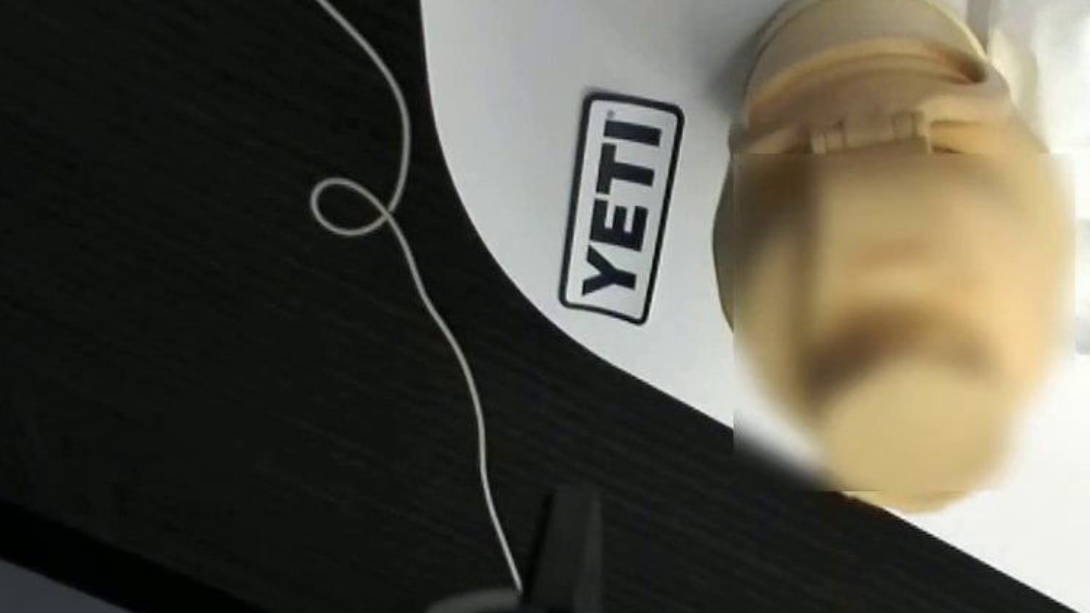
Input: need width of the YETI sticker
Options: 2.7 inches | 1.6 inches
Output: 1.6 inches
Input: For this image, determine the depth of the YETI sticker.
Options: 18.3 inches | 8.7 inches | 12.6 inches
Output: 18.3 inches
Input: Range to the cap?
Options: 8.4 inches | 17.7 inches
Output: 8.4 inches
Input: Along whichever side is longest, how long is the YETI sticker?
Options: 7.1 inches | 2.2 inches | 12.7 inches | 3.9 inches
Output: 3.9 inches
